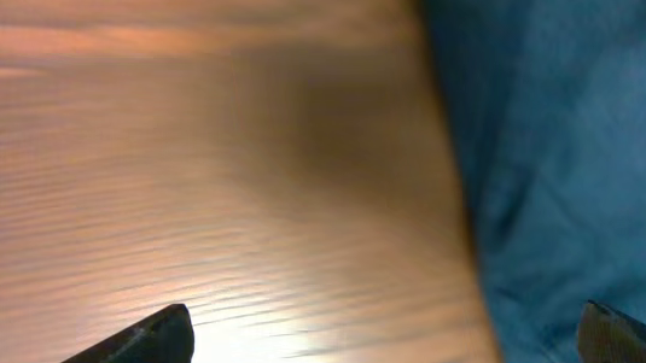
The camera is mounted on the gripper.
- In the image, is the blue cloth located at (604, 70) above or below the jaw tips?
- above
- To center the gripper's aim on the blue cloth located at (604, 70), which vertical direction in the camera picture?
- up
